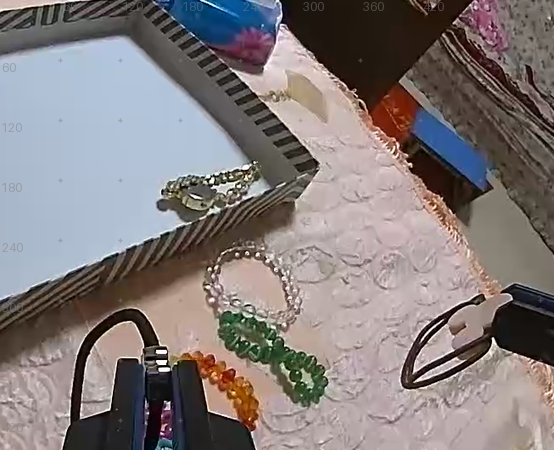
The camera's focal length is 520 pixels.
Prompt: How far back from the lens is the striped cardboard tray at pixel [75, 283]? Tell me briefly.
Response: Looks like 24.3 centimeters.

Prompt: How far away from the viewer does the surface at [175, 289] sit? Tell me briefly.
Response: About 29.7 centimeters from the camera.

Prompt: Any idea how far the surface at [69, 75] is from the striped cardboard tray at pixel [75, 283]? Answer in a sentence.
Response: That's roughly 20.1 centimeters.

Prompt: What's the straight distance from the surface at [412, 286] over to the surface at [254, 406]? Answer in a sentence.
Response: I get 18.3 centimeters.

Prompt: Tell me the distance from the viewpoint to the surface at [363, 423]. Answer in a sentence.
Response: I'd estimate 30.2 centimeters.

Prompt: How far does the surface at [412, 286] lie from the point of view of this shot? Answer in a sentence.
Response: It's roughly 40.2 centimeters from the lens.

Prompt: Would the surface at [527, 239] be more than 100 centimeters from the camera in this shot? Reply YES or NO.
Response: YES

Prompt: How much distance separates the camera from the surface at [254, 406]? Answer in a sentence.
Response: Its depth is about 27.1 centimeters.

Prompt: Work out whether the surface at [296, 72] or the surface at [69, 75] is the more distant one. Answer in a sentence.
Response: My answer is the surface at [296, 72].

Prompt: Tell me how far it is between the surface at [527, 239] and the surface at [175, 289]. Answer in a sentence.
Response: It comes to 237.9 centimeters.

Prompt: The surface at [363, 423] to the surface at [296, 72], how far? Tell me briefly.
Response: Estimated: 35.7 centimeters.

